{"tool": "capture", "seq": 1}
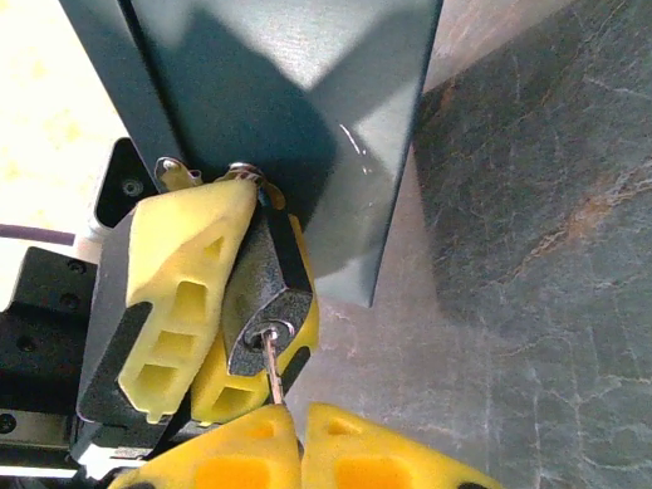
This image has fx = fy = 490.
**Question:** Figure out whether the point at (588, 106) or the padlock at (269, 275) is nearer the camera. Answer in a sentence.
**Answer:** Pretty sure it's the padlock at (269, 275).

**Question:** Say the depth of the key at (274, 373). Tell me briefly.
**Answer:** Depth: 106 mm.

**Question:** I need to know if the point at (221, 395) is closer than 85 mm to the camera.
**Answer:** nope

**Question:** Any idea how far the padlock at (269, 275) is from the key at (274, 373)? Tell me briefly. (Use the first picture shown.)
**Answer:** Close to 21 mm.

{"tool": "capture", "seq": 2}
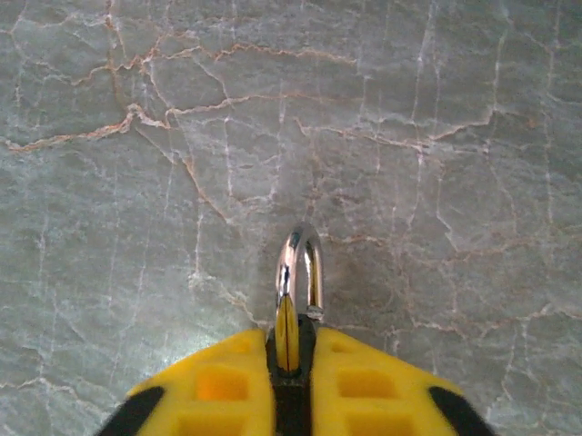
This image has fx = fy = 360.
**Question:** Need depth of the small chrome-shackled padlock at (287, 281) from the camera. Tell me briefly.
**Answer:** Close to 92 mm.

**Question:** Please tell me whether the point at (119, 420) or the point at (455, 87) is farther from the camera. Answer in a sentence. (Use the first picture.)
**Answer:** The point at (455, 87) is further.

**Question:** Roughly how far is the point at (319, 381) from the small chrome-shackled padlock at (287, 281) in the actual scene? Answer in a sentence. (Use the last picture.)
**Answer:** It comes to 29 mm.

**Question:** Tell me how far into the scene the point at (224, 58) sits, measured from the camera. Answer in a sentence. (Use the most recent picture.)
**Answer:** It's 105 mm away.

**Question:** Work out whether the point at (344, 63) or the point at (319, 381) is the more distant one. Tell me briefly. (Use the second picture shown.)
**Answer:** The point at (344, 63), by depth.

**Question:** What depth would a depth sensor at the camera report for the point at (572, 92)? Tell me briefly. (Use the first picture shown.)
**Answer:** Roughly 156 mm from the viewpoint.

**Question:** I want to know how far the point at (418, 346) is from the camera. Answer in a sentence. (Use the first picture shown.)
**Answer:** I'd estimate 207 mm.

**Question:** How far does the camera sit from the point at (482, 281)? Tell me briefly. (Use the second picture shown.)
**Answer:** 103 mm or so.

